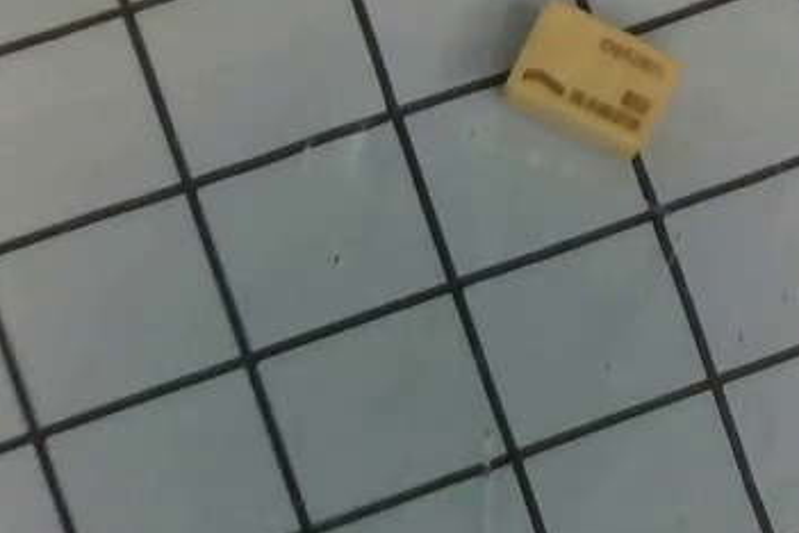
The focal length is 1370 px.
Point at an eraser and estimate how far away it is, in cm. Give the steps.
Location: (588, 78)
Endpoints: (524, 46), (661, 114)
Size in pixels = √((661 − 524)² + (114 − 46)²) = 153 px
Physical size ≈ 3.5 cm
Depth = focal length × physical size ÷ size in pixels = 1370 × 3.5 ÷ 153 = 31.3 cm
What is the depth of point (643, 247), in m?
0.33
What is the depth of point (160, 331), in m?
0.32
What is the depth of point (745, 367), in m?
0.33
